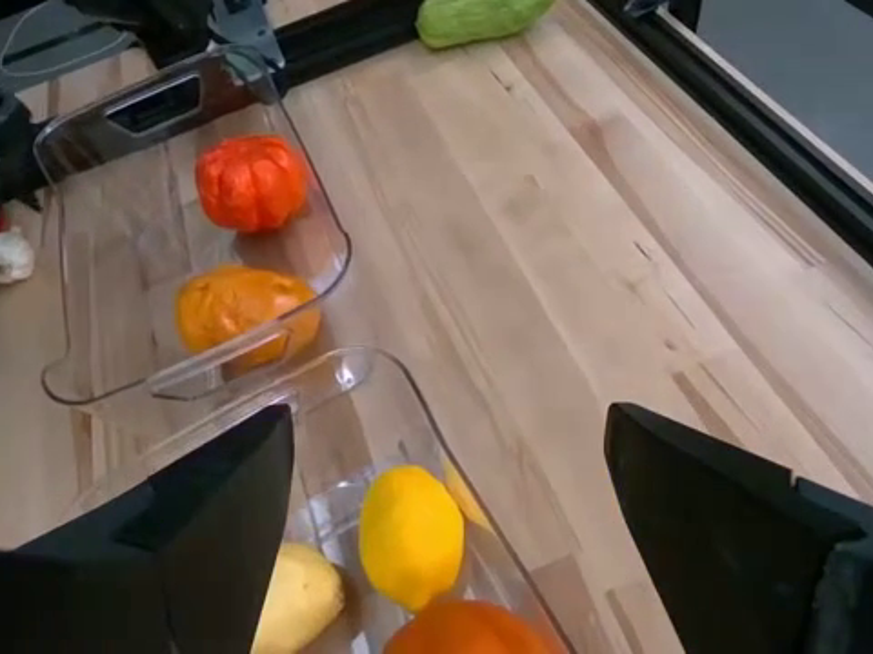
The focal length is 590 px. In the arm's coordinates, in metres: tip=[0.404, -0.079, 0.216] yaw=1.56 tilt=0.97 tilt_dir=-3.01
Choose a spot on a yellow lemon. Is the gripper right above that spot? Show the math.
Yellow lemon: at (411, 516)
Going straight down, the gripper lands at: (518, 618)
Offset right in the image: about -0.043 m
Offset up in the image: about 0.039 m
Image right, in the arm's axes = (cos(yaw), sin(yaw)) = (cos(1.56), sin(1.56)) = (0.011, 1.000)
Image up, in the arm's axes = (-sin(yaw), cos(yaw)) = (-1.000, 0.011)
Move = offset right * image right + offset up * image up = -0.043 * (0.011, 1.000) + 0.039 * (-1.000, 0.011) = (-0.039, -0.043) m
New position = tip + move = (0.404, -0.079) + (-0.039, -0.043) = (0.365, -0.122) m
Length of the move = sqrt((-0.039)^2 + (-0.043)^2) = 0.058 m
Lined up (within 0.02 m)? 0.058 >= 0.02, so no
